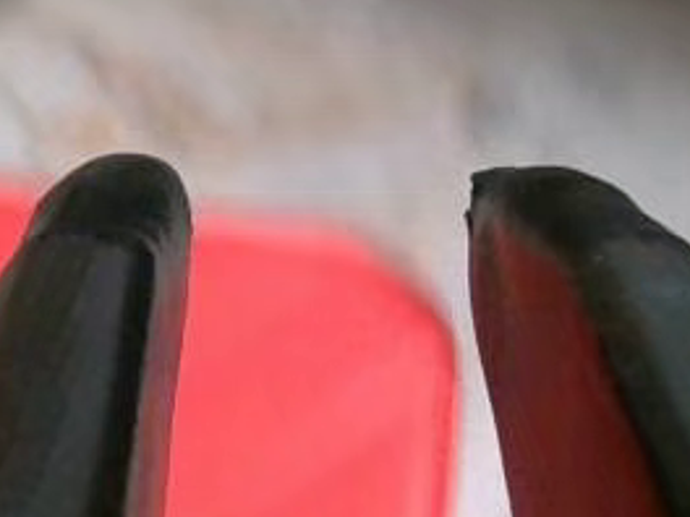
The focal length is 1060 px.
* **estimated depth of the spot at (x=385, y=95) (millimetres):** 846
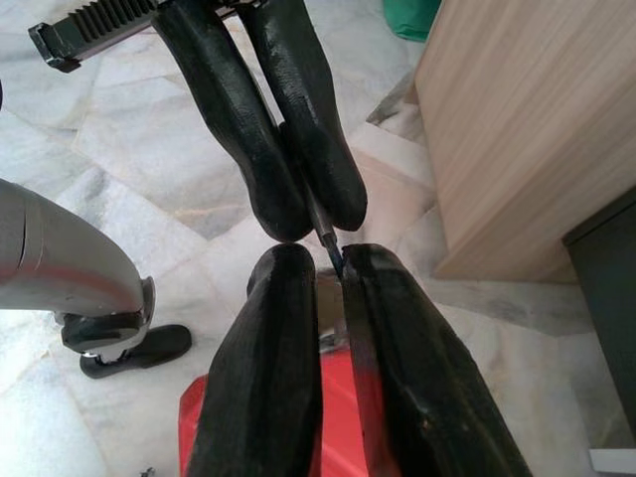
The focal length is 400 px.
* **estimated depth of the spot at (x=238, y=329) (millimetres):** 69
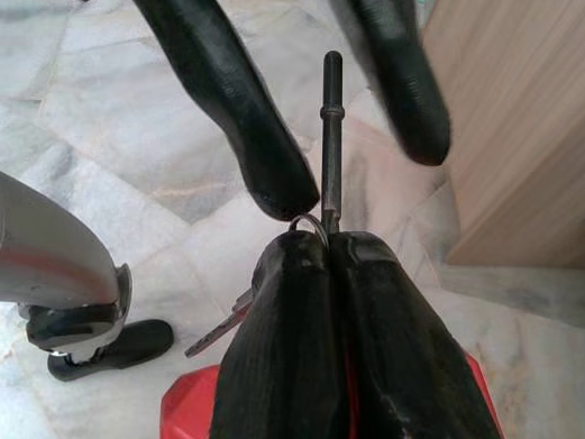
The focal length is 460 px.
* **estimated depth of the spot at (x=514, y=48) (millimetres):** 642
